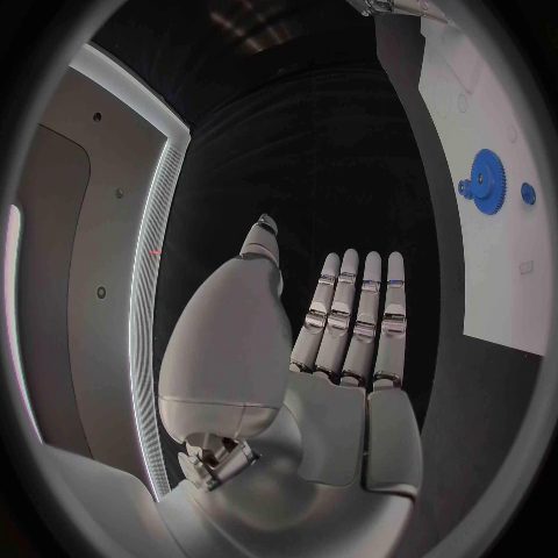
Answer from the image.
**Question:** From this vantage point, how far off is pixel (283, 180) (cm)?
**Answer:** Approximately 58.1 cm.

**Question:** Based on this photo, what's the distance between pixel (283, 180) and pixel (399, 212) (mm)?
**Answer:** It comes to 429 mm.

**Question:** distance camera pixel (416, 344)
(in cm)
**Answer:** It's about 34.7 cm away.

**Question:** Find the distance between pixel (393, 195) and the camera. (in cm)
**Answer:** The depth is 40.7 cm.

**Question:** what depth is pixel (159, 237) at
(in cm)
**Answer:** Looks like 91.0 cm.

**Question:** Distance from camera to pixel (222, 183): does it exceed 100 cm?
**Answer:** no

